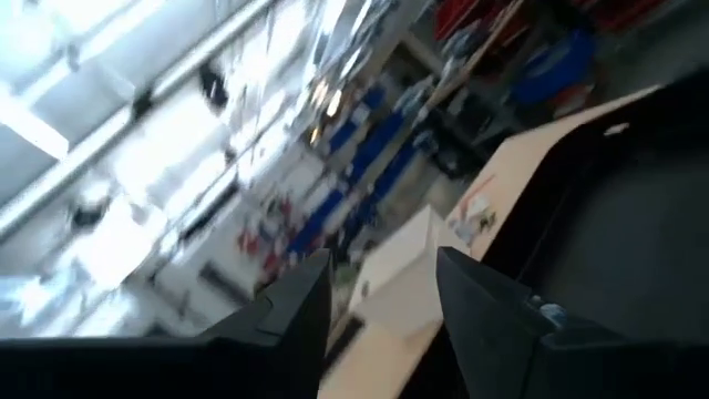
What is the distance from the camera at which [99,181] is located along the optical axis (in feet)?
11.635

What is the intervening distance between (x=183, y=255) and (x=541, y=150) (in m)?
4.357

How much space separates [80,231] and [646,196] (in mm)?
4649

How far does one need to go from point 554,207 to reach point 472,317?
29.4 centimetres

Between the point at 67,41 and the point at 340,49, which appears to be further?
the point at 340,49

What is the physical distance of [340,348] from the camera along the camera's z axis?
1.906 meters

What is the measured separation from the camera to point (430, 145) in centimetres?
373.4

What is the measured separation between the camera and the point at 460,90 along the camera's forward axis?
3.421 metres

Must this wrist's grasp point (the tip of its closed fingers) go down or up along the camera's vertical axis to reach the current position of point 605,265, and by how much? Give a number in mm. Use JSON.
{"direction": "down", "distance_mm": 25}

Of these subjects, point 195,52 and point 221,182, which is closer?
point 195,52

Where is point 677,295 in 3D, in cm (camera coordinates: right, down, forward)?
(17.6, 5.1, 19.4)

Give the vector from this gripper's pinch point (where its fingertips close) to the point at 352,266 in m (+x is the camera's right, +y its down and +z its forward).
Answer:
(-0.034, 0.380, 2.135)

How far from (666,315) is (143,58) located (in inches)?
142.90

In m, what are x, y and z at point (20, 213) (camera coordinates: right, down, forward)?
(-1.620, 0.051, 1.708)

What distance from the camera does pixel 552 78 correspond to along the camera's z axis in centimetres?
277.7

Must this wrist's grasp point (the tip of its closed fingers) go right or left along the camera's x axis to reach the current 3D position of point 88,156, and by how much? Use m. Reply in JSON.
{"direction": "left", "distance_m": 1.415}

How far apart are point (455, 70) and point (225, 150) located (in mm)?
3199

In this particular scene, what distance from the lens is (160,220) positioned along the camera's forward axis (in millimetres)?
4499

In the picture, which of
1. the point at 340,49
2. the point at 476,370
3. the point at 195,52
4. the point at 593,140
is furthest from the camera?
the point at 340,49

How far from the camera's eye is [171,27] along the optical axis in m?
3.021

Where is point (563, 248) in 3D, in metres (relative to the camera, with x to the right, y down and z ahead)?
(0.171, 0.038, 0.295)

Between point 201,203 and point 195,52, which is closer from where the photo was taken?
point 195,52

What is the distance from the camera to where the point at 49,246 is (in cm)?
350.4

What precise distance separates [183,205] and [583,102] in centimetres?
451.5

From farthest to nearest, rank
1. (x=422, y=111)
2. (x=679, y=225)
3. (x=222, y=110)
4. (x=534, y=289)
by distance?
(x=222, y=110) > (x=422, y=111) > (x=534, y=289) > (x=679, y=225)

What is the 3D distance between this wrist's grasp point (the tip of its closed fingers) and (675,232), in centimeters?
22.0

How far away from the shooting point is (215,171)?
483.1cm
